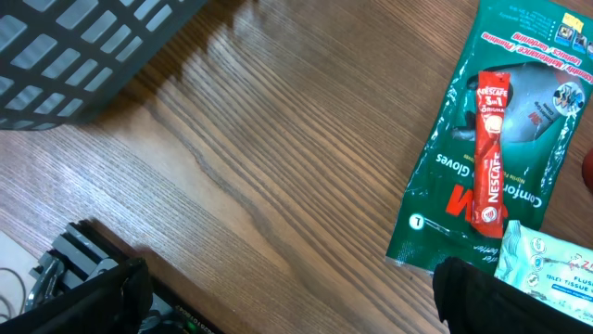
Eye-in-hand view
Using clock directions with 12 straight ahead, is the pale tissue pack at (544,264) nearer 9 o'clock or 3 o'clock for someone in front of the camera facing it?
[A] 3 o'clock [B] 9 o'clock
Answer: B
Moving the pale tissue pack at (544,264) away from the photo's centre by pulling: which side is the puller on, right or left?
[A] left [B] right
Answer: B
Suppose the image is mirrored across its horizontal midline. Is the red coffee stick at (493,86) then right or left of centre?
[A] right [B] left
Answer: A
